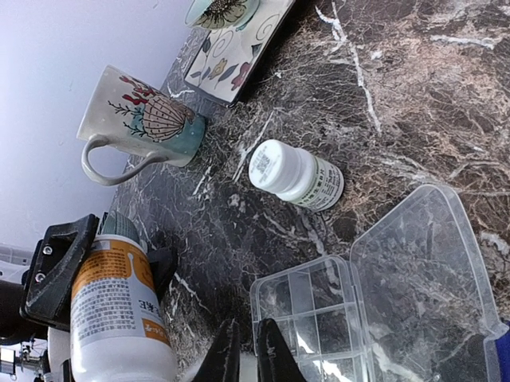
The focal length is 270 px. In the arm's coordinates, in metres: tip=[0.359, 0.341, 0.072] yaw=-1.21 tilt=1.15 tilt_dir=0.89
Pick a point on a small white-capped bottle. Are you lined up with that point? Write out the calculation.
Small white-capped bottle: at (305, 181)
Where the gripper would land if lowered vertically: (334, 322)
Gap right in the picture ≈ 0.012 m (measured in the arm's xy plane; from this camera angle, the point appears left of the landing spot)
Gap up in the picture ≈ 0.069 m
Picture right, in the arm's axes = (cos(yaw), sin(yaw)) = (cos(-1.21), sin(-1.21)) = (0.353, -0.936)
Picture up, in the arm's axes = (-sin(yaw), cos(yaw)) = (0.936, 0.353)
Move = gap right · picture right + gap up · picture up = 0.012 · (0.353, -0.936) + 0.069 · (0.936, 0.353) = (0.069, 0.013) m
Goal = tip + move = (0.359, 0.341) + (0.069, 0.013) = (0.428, 0.354) m
Distance to move = √(0.069² + 0.013²) = 0.070 m
Lined up (within 0.02 m)? 0.070 ≥ 0.02, so no
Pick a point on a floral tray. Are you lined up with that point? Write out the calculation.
Floral tray: at (227, 57)
Where the gripper would land if lowered vertically: (334, 322)
Gap right in the picture ≈ -0.092 m
Gap up in the picture ≈ 0.298 m
Picture right, in the arm's axes = (cos(yaw), sin(yaw)) = (cos(-1.21), sin(-1.21)) = (0.353, -0.936)
Picture up, in the arm's axes = (-sin(yaw), cos(yaw)) = (0.936, 0.353)
Move = gap right · picture right + gap up · picture up = -0.092 · (0.353, -0.936) + 0.298 · (0.936, 0.353) = (0.246, 0.191) m
Goal = tip + move = (0.359, 0.341) + (0.246, 0.191) = (0.605, 0.532) m
Distance to move = √(0.246² + 0.191²) = 0.311 m
Lined up (within 0.02 m)? 0.311 ≥ 0.02, so no
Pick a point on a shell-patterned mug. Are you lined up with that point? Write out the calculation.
Shell-patterned mug: at (130, 117)
Where the gripper would land if lowered vertically: (334, 322)
Gap right in the picture ≈ -0.148 m
Gap up in the picture ≈ 0.191 m
Picture right, in the arm's axes = (cos(yaw), sin(yaw)) = (cos(-1.21), sin(-1.21)) = (0.353, -0.936)
Picture up, in the arm's axes = (-sin(yaw), cos(yaw)) = (0.936, 0.353)
Move = gap right · picture right + gap up · picture up = -0.148 · (0.353, -0.936) + 0.191 · (0.936, 0.353) = (0.127, 0.206) m
Goal = tip + move = (0.359, 0.341) + (0.127, 0.206) = (0.486, 0.547) m
Distance to move = √(0.127² + 0.206²) = 0.242 m
Lined up (within 0.02 m)? 0.242 ≥ 0.02, so no
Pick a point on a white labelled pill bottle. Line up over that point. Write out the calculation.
White labelled pill bottle: at (119, 340)
Where the gripper would land if lowered vertically: (334, 322)
Gap right in the picture ≈ -0.034 m
Gap up in the picture ≈ -0.008 m
Picture right, in the arm's axes = (cos(yaw), sin(yaw)) = (cos(-1.21), sin(-1.21)) = (0.353, -0.936)
Picture up, in the arm's axes = (-sin(yaw), cos(yaw)) = (0.936, 0.353)
Move = gap right · picture right + gap up · picture up = -0.034 · (0.353, -0.936) + (-0.008) · (0.936, 0.353) = (-0.019, 0.029) m
Goal = tip + move = (0.359, 0.341) + (-0.019, 0.029) = (0.340, 0.370) m
Distance to move = √((-0.019)² + 0.029²) = 0.035 m
Lined up before the move (within 0.02 m)? 0.035 ≥ 0.02, so no
